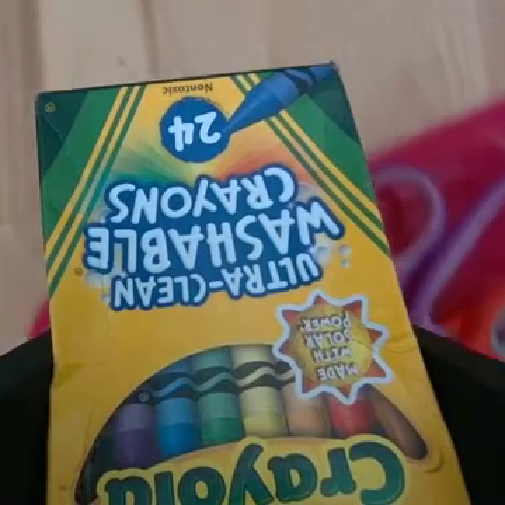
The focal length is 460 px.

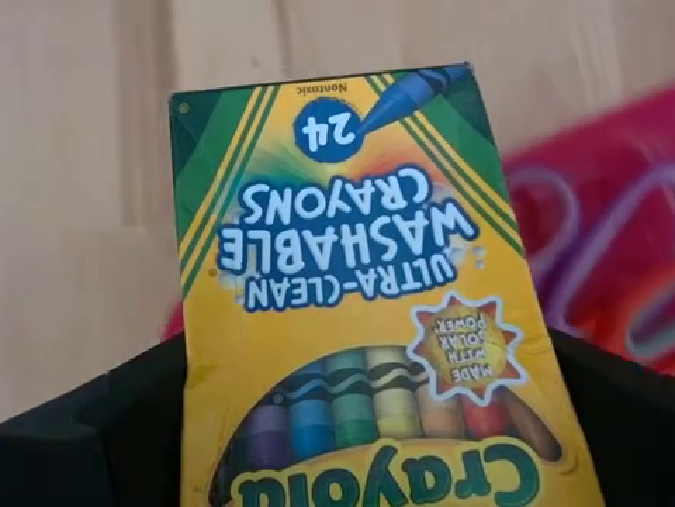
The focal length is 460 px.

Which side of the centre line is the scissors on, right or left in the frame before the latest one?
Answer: right
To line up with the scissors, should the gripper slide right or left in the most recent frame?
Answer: right
